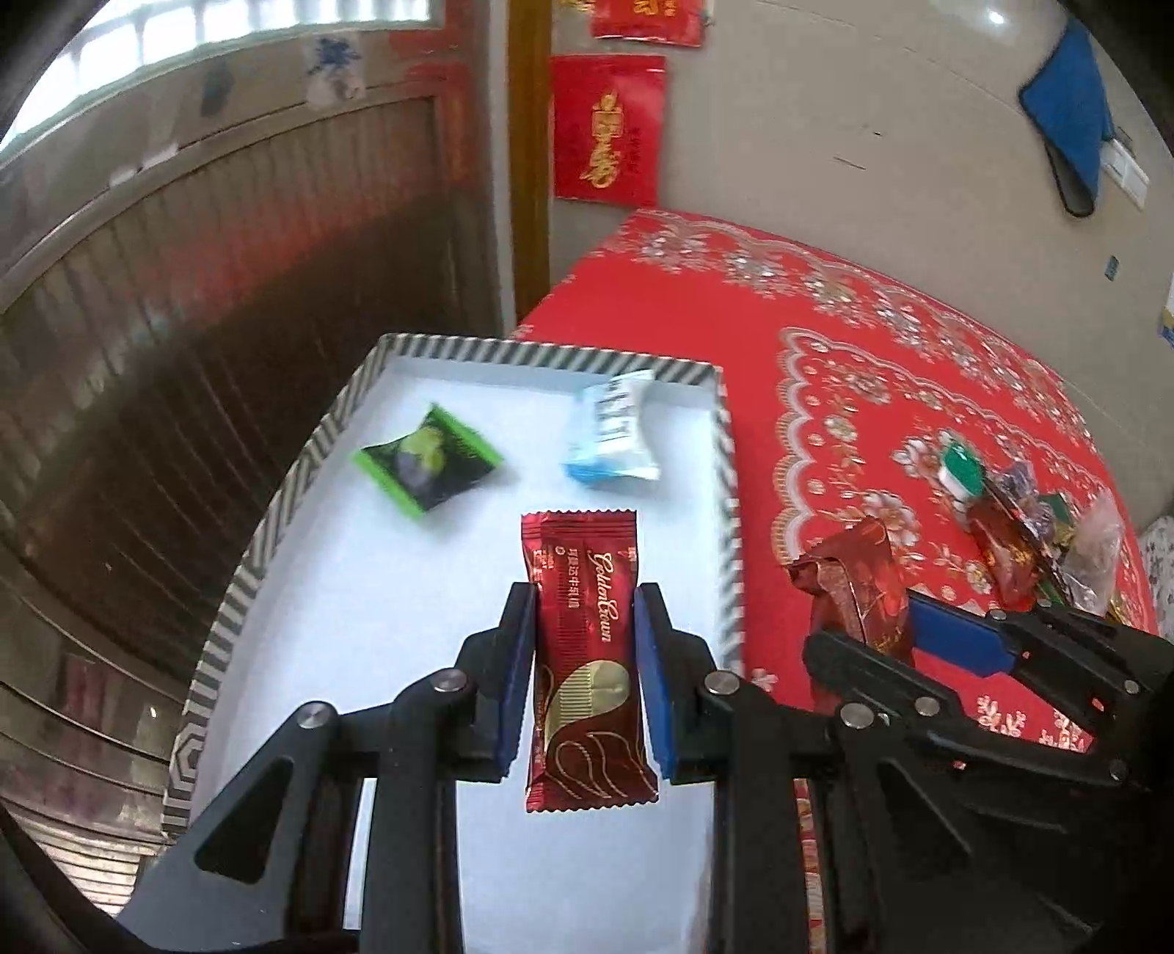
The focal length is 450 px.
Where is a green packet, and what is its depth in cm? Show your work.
Pixel: (442, 459)
Opposite edges: (411, 432), (451, 496)
Span in pixels = √((451 − 411)² + (496 − 432)²) = 75 px
Real span ≈ 4.0 cm
Distance = focal length × real span / span in pixels = 450 × 4.0 / 75 = 24.0 cm
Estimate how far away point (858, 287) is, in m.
0.479
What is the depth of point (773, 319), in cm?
38.6
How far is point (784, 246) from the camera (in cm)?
53.4
